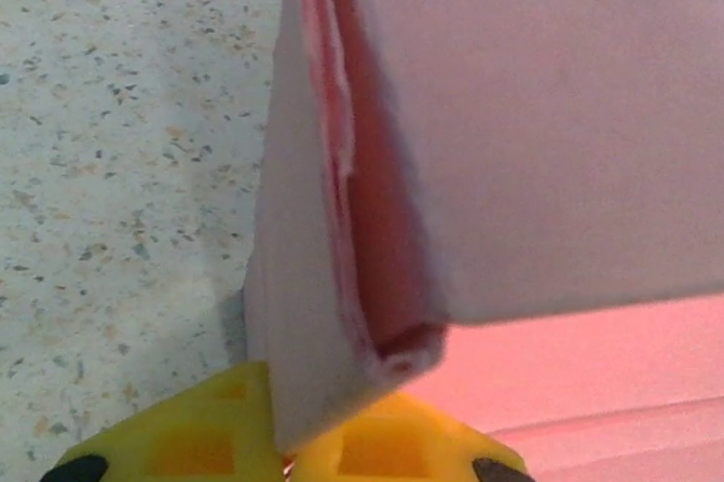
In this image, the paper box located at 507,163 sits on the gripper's right.
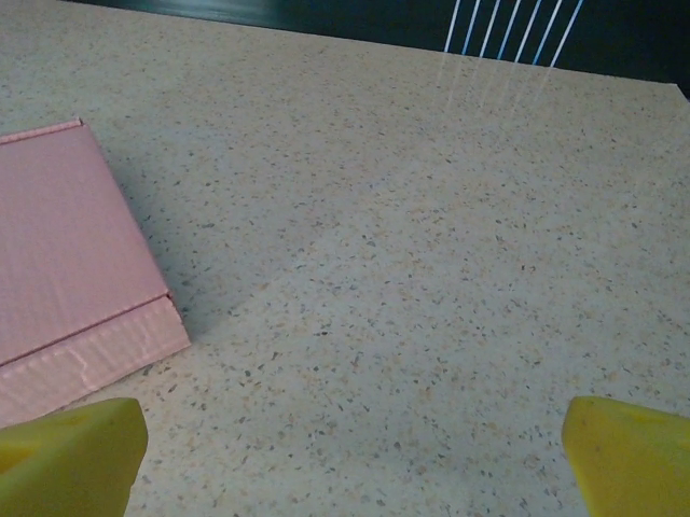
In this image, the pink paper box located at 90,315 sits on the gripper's left.
